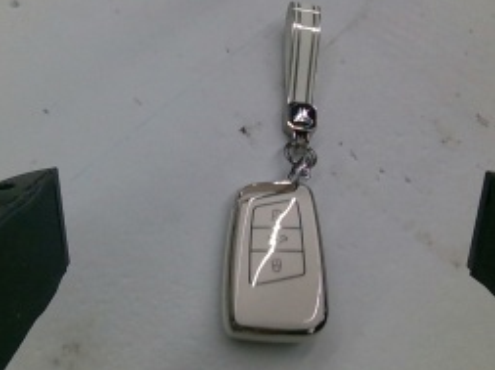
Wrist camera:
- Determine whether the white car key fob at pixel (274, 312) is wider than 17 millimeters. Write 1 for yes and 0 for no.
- 1
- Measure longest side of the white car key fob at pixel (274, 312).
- ~65 millimeters
